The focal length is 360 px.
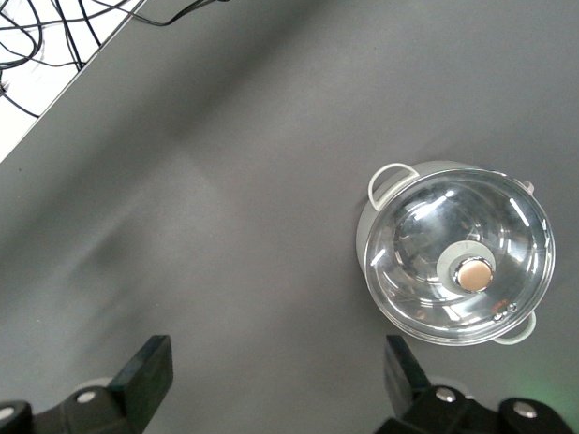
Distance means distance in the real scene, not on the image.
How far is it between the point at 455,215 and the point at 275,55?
376mm

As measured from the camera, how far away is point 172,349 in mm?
682

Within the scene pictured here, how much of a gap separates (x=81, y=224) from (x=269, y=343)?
40.2 cm

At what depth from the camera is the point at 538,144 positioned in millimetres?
551

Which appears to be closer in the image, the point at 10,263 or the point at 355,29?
the point at 355,29

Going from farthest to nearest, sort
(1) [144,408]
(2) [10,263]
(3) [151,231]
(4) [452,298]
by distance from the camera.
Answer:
1. (2) [10,263]
2. (3) [151,231]
3. (4) [452,298]
4. (1) [144,408]

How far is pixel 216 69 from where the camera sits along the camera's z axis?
58.3 cm

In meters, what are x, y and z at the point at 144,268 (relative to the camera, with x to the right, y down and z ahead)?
(-0.262, 0.094, 0.658)

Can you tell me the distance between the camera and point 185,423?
71.0 centimetres

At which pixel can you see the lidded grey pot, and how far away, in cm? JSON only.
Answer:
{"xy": [459, 266], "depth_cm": 41.5}

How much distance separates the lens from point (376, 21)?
0.545 metres

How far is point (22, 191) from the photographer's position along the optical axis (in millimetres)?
656

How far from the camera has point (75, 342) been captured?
2.303ft

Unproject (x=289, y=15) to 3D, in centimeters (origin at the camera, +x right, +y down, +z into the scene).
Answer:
(0.1, -31.0, 55.7)

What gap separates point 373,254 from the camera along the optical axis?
0.489 meters

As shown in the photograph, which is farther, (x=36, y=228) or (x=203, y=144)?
(x=36, y=228)

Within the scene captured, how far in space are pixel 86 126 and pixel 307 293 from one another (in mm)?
477

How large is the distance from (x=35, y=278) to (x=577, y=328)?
3.195 ft
